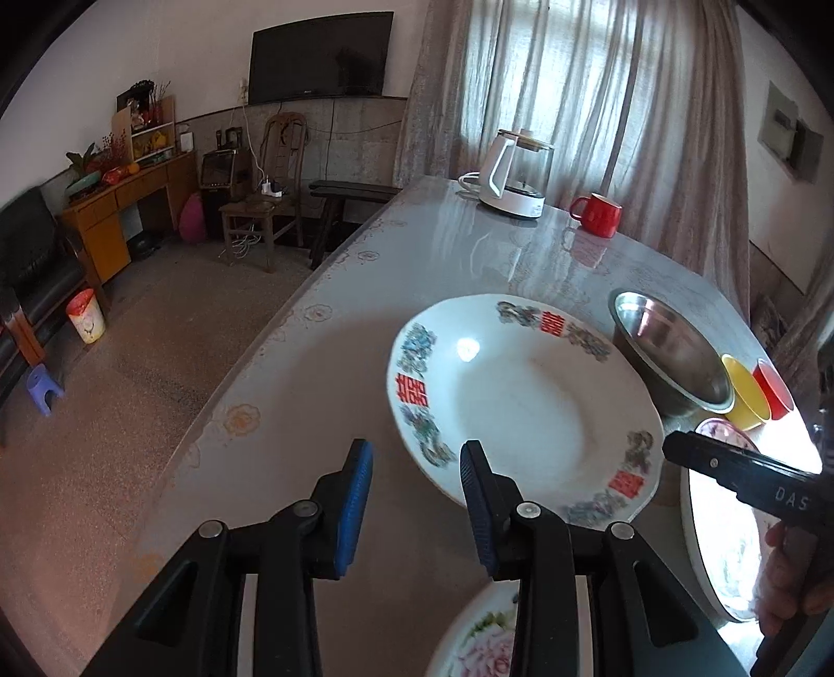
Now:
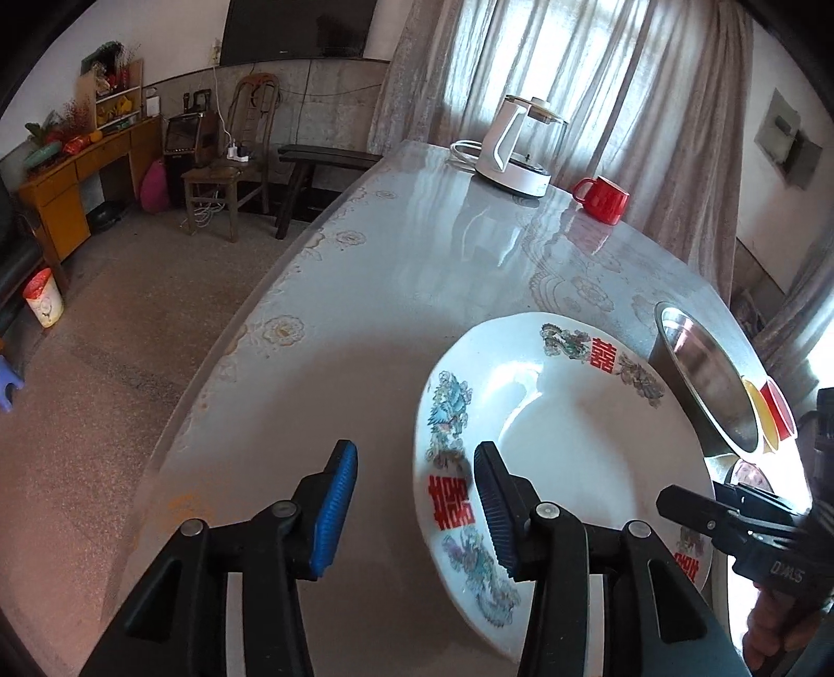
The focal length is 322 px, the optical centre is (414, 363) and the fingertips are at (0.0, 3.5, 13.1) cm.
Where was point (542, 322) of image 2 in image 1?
[499, 300]
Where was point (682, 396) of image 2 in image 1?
[630, 355]
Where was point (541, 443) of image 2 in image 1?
[494, 395]
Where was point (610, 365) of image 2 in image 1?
[559, 330]
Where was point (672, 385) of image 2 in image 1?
[621, 347]
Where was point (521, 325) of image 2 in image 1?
[480, 303]
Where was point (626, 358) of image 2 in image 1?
[574, 325]
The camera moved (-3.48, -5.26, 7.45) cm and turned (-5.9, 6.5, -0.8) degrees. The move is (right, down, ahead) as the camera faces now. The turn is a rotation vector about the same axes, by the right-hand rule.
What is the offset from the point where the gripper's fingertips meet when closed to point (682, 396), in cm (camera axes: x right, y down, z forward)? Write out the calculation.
Match in image 1: (630, 355)
Lens distortion: too large to triangulate
Estimated depth ≈ 17.1 cm
Right of the camera ≈ 19.4 cm
Down from the camera ≈ 2.4 cm
From the fingertips = (right, down, depth) - fingertips = (19.4, 2.4, 17.1) - (0.0, 3.5, 13.1) = (19.4, -1.1, 4.0) cm
If I closed now, would that point be between the fingertips? no
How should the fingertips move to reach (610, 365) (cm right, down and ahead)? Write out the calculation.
Match in image 1: (559, 330)
Lens distortion: too large to triangulate
Estimated depth ≈ 18.1 cm
Right of the camera ≈ 12.8 cm
Down from the camera ≈ 0.1 cm
From the fingertips = (right, down, depth) - fingertips = (12.8, 0.1, 18.1) - (0.0, 3.5, 13.1) = (12.8, -3.4, 5.0) cm
If I closed now, would that point be between the fingertips? no
